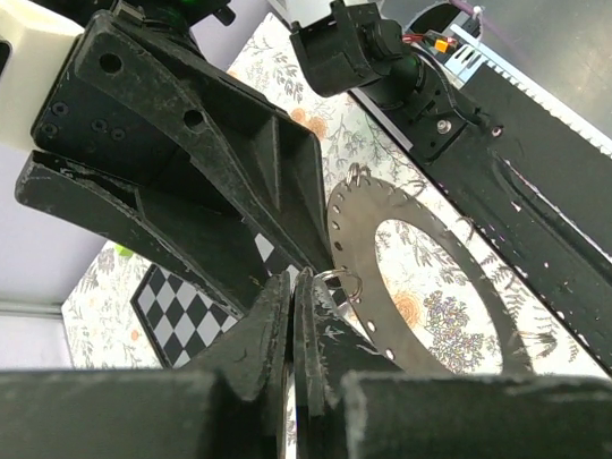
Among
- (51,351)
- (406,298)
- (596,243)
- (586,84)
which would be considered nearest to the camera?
(596,243)

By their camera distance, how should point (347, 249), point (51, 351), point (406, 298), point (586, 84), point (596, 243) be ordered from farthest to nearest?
1. point (51, 351)
2. point (347, 249)
3. point (406, 298)
4. point (586, 84)
5. point (596, 243)

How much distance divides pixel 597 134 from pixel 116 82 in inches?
15.63

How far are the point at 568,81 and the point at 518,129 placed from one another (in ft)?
0.190

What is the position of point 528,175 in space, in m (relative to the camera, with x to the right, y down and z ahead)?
(0.203, -0.050, 0.441)

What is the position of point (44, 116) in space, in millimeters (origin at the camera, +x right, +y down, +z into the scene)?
(-98, -42, 181)

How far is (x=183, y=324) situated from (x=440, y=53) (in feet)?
1.586

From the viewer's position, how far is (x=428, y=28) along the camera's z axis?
0.544 metres

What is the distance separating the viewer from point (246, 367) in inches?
3.10

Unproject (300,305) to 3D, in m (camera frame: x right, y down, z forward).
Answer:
(-0.001, 0.018, 0.117)

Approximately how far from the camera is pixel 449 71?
0.515m

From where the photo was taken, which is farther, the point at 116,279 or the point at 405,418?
the point at 116,279

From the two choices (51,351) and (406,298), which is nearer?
(406,298)

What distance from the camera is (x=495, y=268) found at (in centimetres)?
44.6

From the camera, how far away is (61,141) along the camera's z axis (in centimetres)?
18.9

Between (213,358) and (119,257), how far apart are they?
849mm

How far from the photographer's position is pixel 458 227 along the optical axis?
478 millimetres

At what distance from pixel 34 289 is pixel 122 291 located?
0.756 ft

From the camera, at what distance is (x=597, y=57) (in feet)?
1.385

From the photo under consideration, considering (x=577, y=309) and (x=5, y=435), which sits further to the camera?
(x=577, y=309)

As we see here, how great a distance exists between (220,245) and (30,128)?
88 mm

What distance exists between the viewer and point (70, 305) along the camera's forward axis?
3.135 feet

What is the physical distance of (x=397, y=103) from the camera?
52.2 centimetres
